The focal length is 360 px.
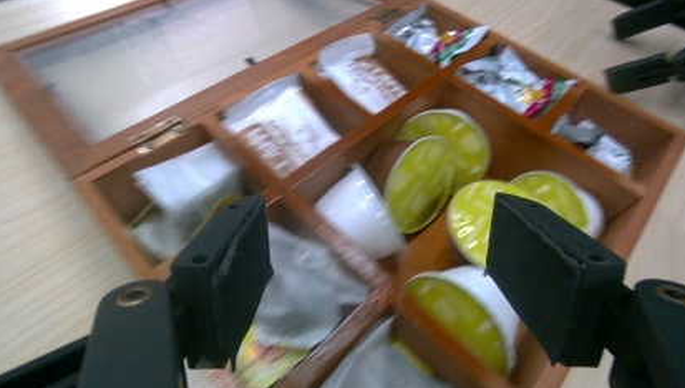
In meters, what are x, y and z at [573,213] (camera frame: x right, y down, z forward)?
(0.112, 0.009, 0.172)

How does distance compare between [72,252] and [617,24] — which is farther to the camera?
[617,24]

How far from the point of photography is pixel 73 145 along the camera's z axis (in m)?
0.176

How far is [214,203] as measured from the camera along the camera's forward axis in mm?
166

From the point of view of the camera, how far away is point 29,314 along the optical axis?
17.2 centimetres

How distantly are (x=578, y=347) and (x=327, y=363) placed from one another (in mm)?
79

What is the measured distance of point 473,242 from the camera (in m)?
0.166

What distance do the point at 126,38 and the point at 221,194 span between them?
0.202 meters

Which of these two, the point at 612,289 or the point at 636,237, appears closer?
the point at 612,289

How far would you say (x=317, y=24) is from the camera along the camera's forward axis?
0.310m

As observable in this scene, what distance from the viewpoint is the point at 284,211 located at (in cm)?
16.0

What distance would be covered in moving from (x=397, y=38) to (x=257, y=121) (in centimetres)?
12.1

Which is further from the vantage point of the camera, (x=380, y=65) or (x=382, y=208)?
(x=380, y=65)

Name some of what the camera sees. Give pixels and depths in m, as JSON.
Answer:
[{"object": "wooden box", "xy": [641, 183], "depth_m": 0.191}]

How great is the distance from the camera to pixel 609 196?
0.603 feet

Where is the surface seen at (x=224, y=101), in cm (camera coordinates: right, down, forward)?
(-6.2, -4.9, 19.1)

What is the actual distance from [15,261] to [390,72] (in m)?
0.238

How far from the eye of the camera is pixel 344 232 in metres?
0.161
